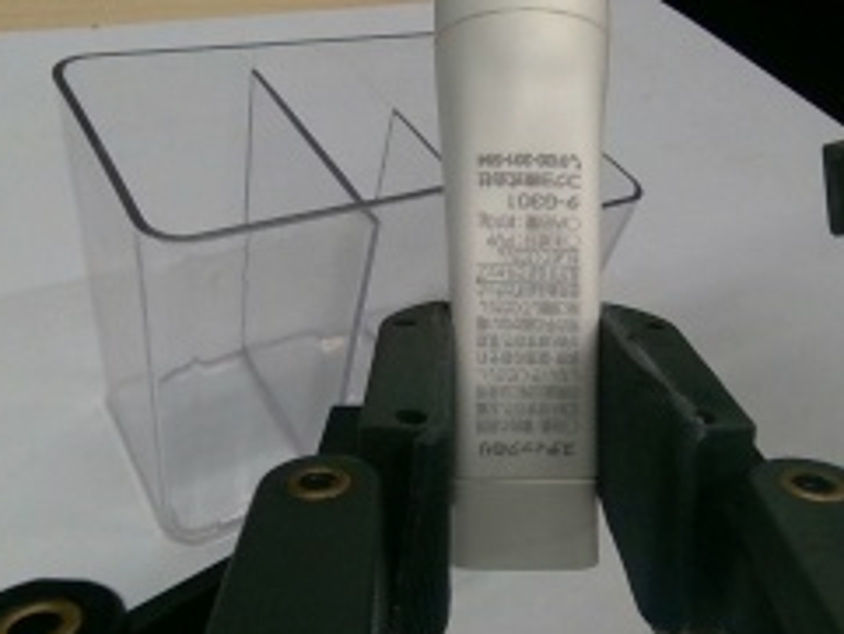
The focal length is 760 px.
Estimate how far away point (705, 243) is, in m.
0.354
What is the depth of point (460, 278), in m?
0.093
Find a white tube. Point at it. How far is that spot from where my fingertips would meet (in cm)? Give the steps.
Where the fingertips would meet: pixel (537, 378), depth ~ 11.2 cm
White tube: pixel (523, 260), depth ~ 9.2 cm
Forward = object depth - fingertip depth = 9.2 - 11.2 = -2.0 cm
Right of the fingertips ~ -0.3 cm
Down from the fingertips ~ -1.5 cm
Straight-line distance = sqrt(forward**2 + right**2 + down**2) = sqrt((-2.0)**2 + (-0.3)**2 + (-1.5)**2) = 2.5 cm
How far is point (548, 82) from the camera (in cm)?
9.0
